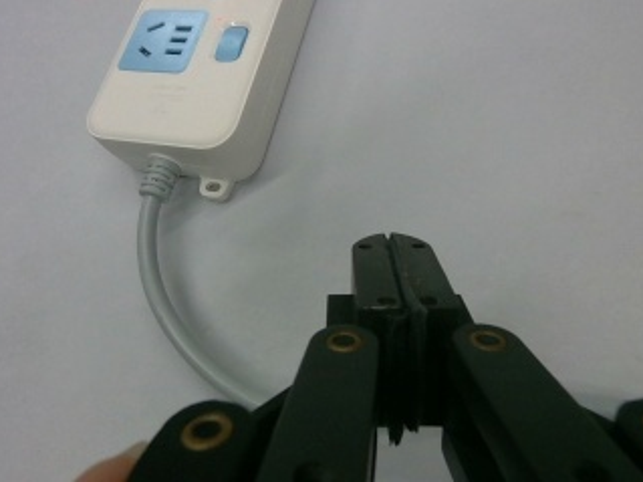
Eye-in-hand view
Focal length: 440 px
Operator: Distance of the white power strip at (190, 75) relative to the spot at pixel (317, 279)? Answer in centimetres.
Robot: 9.8
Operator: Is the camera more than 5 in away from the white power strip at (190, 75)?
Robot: yes
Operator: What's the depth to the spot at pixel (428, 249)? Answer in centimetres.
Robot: 10.7
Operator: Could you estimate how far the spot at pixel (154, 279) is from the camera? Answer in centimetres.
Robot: 17.1
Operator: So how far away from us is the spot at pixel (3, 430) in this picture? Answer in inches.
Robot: 7.0
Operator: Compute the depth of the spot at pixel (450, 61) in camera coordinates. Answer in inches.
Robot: 7.5
